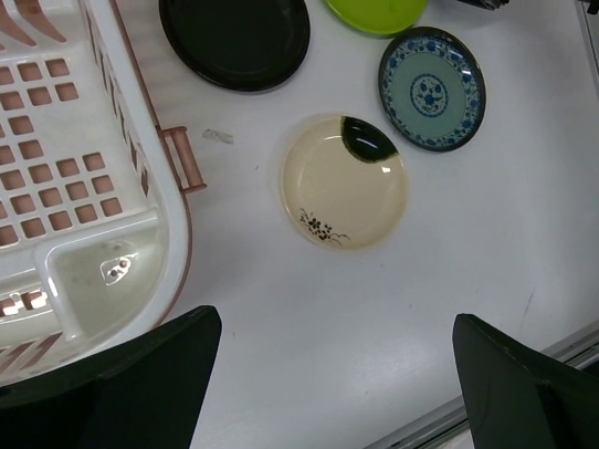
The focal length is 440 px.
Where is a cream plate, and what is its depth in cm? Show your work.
Pixel: (343, 179)
Opposite edges: (344, 117), (344, 249)
Size in pixels = 249 - 117 = 132 px
Actual size ≈ 14.7 cm
Depth = focal length · actual size / size in pixels = 440 · 14.7 / 132 = 49.0 cm
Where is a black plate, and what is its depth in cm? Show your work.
Pixel: (244, 44)
Opposite edges: (172, 45), (307, 45)
Size in pixels = 307 - 172 = 135 px
Actual size ≈ 13.7 cm
Depth = focal length · actual size / size in pixels = 440 · 13.7 / 135 = 44.7 cm
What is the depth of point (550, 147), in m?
0.612
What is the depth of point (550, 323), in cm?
61.4
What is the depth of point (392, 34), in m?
0.518
